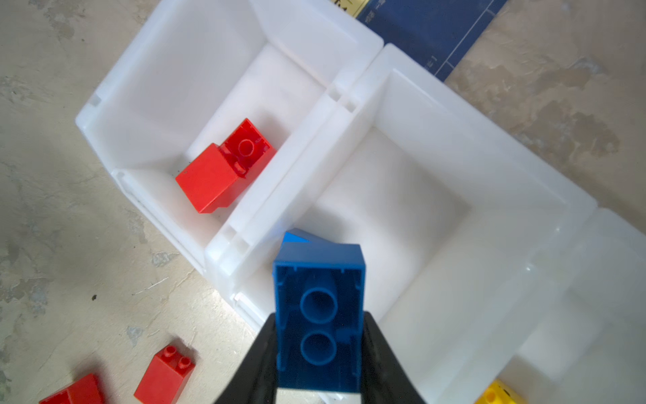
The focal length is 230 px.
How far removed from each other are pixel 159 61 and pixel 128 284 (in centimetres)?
19.0

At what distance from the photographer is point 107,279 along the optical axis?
0.217m

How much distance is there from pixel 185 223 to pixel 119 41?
20.3 centimetres

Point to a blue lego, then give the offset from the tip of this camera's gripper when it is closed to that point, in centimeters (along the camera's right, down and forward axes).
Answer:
(318,307), offset (0.1, -1.2, -0.9)

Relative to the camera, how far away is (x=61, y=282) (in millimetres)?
223

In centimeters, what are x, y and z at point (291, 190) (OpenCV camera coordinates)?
(-1.4, -0.4, 11.8)

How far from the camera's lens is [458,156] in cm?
13.0

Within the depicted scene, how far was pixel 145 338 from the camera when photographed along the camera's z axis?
211mm

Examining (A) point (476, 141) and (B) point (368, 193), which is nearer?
(A) point (476, 141)

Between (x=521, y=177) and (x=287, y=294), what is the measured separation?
11.8 cm

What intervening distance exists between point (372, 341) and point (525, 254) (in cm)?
8.5

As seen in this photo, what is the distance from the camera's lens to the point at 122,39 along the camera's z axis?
8.95 inches

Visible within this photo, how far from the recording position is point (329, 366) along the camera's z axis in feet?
0.279

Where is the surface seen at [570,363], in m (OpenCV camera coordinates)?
(0.184, 0.113, 0.166)

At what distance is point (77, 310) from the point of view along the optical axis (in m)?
0.220

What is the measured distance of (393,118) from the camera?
152mm

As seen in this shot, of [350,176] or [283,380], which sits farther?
[350,176]

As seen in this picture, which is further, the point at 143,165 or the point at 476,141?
the point at 143,165
